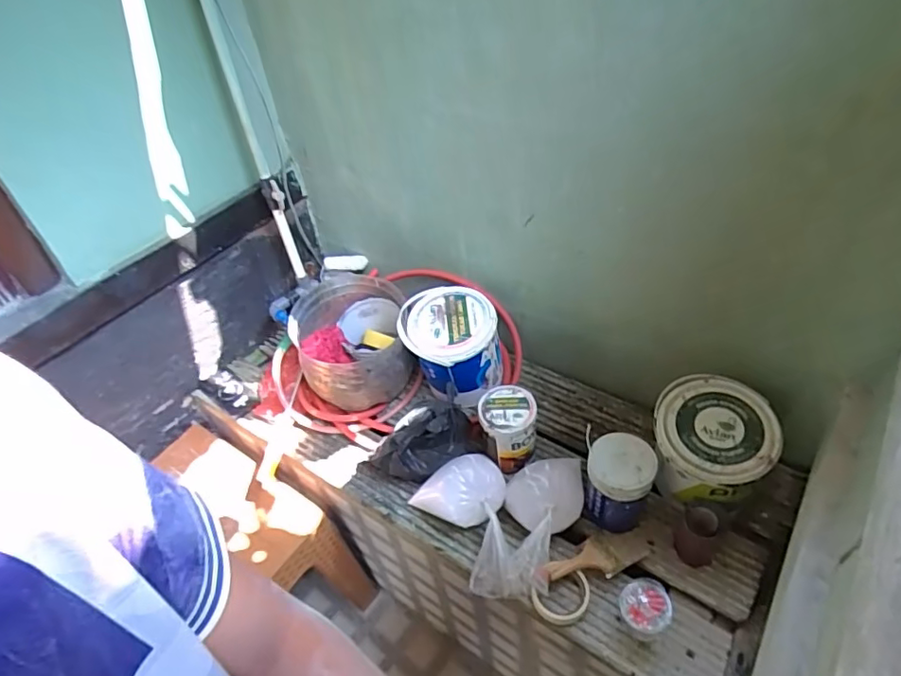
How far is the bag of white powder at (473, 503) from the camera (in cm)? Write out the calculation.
Opposite edges: (450, 460), (544, 593)
Actual span ≈ 28.7 cm
Span in the image = sqrt((544 - 450)^2 + (593 - 460)^2) = 163 px
Focal length ≈ 560 px
Distance = focal length * actual span / span in the image = 560 * 28.7 / 163 = 98.6 cm
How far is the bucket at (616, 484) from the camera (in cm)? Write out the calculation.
Opposite edges: (621, 431), (621, 532)
Actual span ≈ 17.8 cm
Span in the image = 532 - 431 = 101 px
Distance = focal length * actual span / span in the image = 560 * 17.8 / 101 = 98.7 cm
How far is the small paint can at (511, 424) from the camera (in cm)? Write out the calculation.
Opposite edges: (508, 384), (508, 474)
Actual span ≈ 17.7 cm
Span in the image = 474 - 384 = 90 px
Distance = focal length * actual span / span in the image = 560 * 17.7 / 90 = 110.1 cm
